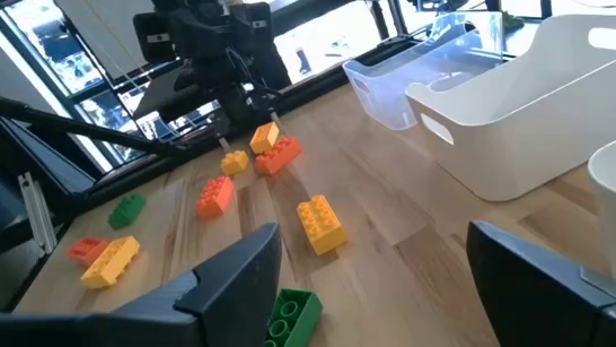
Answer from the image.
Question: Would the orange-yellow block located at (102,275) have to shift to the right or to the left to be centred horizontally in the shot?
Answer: right

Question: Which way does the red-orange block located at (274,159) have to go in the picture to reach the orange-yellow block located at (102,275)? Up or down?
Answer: down

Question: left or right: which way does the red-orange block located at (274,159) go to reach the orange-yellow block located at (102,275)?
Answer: left

